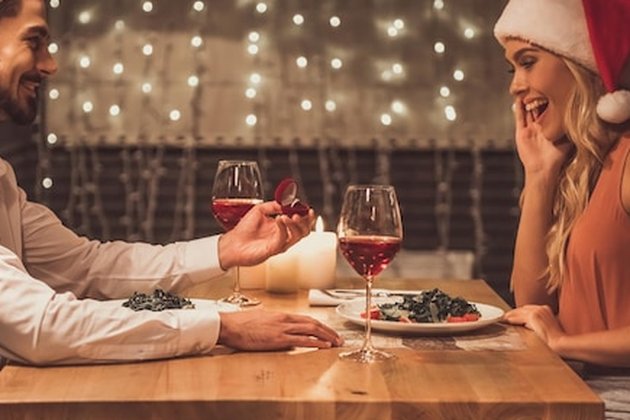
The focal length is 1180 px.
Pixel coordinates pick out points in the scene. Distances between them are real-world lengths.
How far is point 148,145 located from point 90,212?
48 centimetres

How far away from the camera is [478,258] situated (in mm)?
6403

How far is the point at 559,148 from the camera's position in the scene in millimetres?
2630

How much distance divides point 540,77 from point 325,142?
3741mm

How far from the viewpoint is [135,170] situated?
6.35m

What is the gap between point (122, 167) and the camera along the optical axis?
635cm

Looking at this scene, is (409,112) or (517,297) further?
(409,112)

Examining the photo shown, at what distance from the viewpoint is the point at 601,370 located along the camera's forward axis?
2.31m

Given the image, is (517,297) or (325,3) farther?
(325,3)

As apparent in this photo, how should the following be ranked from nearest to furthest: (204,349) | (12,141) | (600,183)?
(204,349) → (600,183) → (12,141)

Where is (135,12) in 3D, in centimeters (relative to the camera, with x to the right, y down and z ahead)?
(-94, -103, 615)

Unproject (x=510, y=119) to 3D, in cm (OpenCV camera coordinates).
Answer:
(103, -48, 626)

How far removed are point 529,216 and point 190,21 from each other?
12.5 ft

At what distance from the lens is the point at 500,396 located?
5.41 feet

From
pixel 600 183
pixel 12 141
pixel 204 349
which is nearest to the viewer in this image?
pixel 204 349

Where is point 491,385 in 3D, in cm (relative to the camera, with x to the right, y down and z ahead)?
(25, 25, 171)

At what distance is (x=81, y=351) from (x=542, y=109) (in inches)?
47.8

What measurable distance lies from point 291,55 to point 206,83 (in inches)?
18.5

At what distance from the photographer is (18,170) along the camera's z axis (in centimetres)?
600

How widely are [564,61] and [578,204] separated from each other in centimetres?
31

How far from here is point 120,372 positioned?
5.90 ft

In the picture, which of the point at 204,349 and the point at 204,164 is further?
the point at 204,164

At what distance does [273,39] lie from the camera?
243 inches
